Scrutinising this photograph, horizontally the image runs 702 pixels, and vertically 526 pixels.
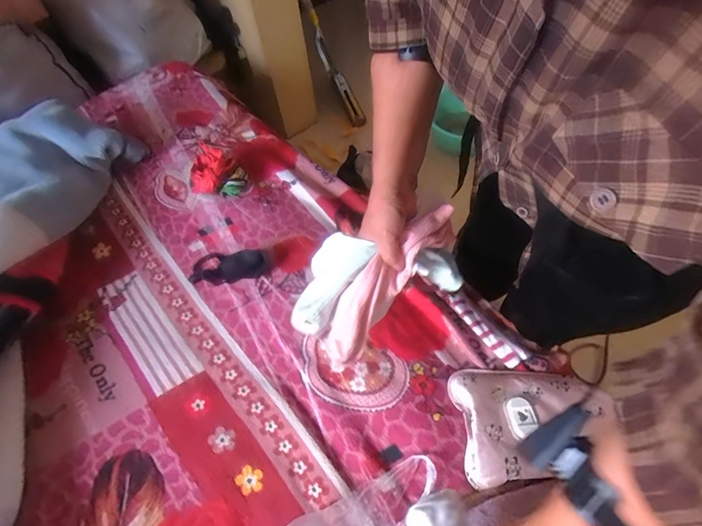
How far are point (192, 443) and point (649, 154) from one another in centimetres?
62.5

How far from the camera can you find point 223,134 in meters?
0.92

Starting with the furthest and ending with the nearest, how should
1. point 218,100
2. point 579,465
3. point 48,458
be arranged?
1. point 218,100
2. point 48,458
3. point 579,465

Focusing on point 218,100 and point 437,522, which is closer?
point 437,522

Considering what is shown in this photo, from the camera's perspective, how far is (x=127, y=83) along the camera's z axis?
41.74 inches

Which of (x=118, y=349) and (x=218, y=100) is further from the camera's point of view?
(x=218, y=100)

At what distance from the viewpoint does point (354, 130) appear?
1650mm

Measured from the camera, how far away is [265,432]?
55.9 cm

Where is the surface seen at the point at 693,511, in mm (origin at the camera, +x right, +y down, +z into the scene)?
(212, 154, 229)

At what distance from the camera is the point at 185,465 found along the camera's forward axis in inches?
21.25

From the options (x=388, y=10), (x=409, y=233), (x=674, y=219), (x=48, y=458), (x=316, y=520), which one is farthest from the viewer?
(x=48, y=458)

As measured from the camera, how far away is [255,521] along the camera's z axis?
501mm

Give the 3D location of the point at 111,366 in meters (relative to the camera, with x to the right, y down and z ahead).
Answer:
(-0.399, 0.173, 0.617)

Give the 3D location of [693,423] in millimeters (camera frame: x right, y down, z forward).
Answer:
(211, 99, 228)

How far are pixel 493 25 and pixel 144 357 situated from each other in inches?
25.92

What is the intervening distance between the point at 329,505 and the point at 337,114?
5.050 ft

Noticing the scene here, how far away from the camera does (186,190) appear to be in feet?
2.63

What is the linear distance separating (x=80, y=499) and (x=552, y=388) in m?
0.70

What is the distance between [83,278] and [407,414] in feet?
2.08

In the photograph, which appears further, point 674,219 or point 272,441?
point 272,441

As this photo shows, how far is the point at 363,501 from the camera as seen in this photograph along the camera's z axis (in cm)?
48.5

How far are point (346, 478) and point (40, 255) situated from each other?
2.036ft

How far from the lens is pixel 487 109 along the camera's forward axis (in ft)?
0.82
